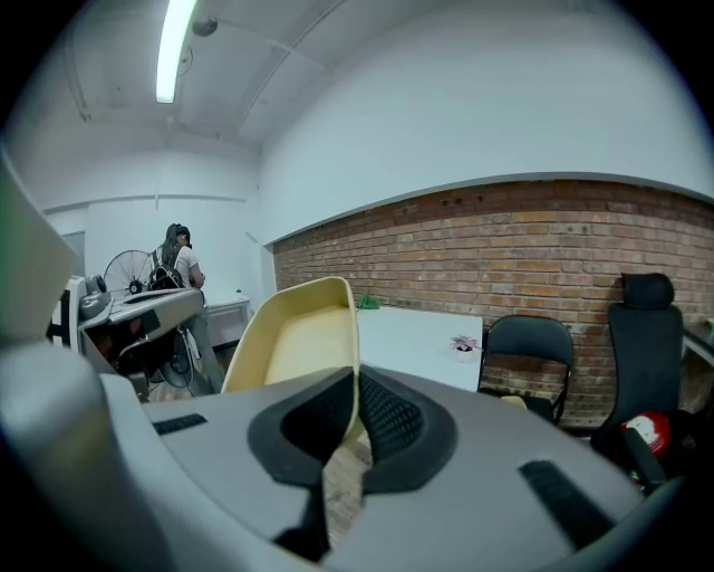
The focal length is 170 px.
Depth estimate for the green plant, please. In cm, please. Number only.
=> 109.5
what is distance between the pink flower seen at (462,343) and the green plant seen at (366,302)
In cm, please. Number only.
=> 71.0
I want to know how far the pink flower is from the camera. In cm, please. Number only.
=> 43.2
